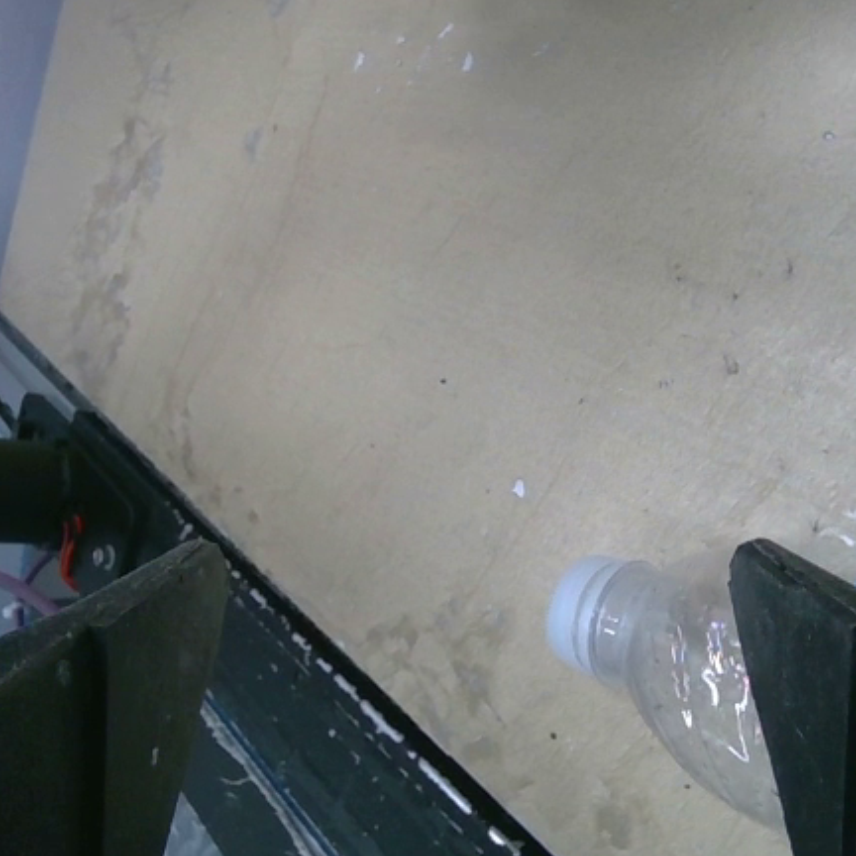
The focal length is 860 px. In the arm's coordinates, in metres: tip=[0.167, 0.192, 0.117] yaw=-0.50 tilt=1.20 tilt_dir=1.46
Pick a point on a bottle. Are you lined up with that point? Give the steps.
Bottle: at (641, 627)
Spot straight below the gripper: (770, 567)
Error right in the image ≈ -0.011 m
Error up in the image ≈ -0.015 m
Image right, in the arm's axes = (cos(yaw), sin(yaw)) = (cos(-0.50), sin(-0.50)) = (0.878, -0.479)
Image up, in the arm's axes = (-sin(yaw), cos(yaw)) = (0.479, 0.878)
Move = error right × image right + error up × image up = -0.011 × (0.878, -0.479) + (-0.015) × (0.479, 0.878) = (-0.017, -0.008) m
Goal = tip + move = (0.167, 0.192) + (-0.017, -0.008) = (0.150, 0.184) m
Distance to move = √((-0.017)² + (-0.008)²) = 0.019 m
Lined up (within 0.02 m)? 0.019 < 0.02, so yes
